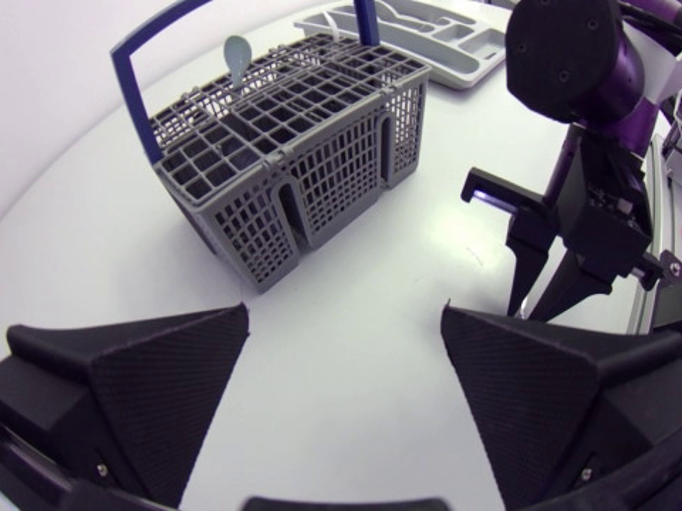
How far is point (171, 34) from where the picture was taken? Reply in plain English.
Point (171, 34) sits about 508mm away.
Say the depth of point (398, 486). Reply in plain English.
Maybe 180mm.
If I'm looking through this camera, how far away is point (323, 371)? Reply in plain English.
About 230mm from the camera.
